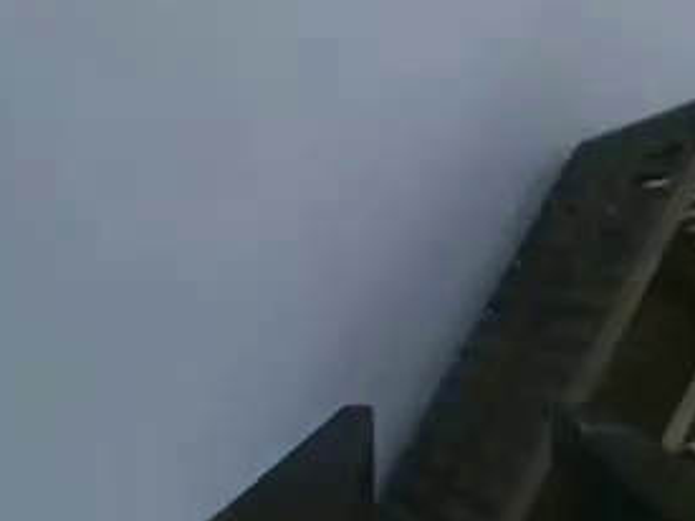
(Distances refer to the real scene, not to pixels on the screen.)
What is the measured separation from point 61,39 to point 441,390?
0.105 meters

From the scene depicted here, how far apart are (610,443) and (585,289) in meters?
0.073

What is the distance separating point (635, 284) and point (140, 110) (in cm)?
9.8

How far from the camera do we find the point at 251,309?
17.3cm

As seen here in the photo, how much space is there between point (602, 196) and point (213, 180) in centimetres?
8.2

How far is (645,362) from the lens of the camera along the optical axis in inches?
8.59

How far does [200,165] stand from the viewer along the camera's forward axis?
0.164m

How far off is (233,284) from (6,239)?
44 millimetres

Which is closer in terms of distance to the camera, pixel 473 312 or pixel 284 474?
pixel 284 474

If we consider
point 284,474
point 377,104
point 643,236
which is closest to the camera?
point 284,474

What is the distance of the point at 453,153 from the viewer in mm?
191

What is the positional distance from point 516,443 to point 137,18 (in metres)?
0.105

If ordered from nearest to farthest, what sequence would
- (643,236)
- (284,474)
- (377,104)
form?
(284,474) → (643,236) → (377,104)

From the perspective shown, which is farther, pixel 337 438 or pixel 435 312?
pixel 435 312

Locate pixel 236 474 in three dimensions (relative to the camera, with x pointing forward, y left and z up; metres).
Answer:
(0.176, 0.024, -0.046)

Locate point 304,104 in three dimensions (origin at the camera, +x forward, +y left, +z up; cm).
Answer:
(17.3, 0.9, 3.2)

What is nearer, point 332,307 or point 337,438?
point 337,438

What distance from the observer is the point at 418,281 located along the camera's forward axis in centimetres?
19.1

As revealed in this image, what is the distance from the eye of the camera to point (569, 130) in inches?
8.14

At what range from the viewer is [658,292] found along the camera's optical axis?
217 millimetres

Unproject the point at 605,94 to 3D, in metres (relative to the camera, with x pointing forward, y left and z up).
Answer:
(0.211, -0.067, 0.043)

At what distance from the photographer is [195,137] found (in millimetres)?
163

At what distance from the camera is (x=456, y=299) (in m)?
0.197
